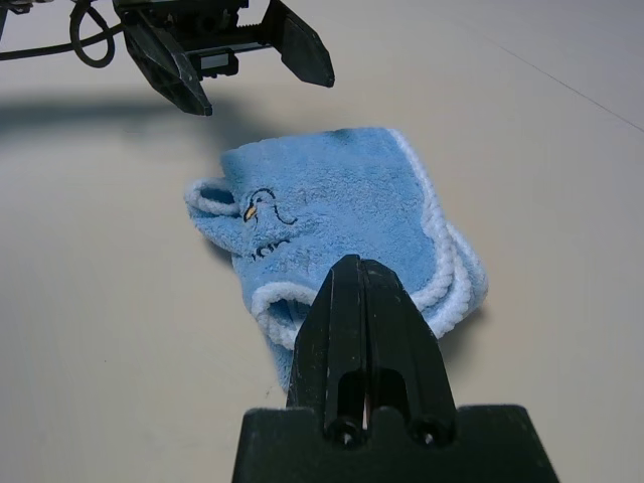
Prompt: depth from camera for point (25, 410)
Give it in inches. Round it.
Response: Point (25, 410) sits about 6 in away.

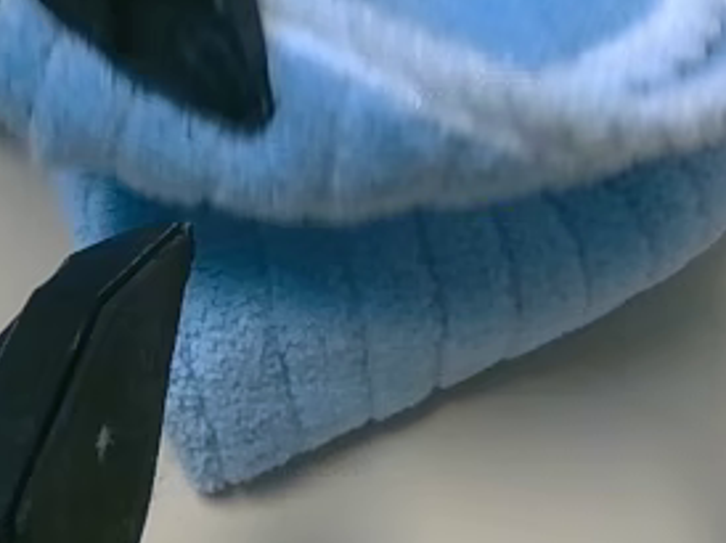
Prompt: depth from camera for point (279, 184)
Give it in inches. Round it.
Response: Point (279, 184) sits about 5 in away.

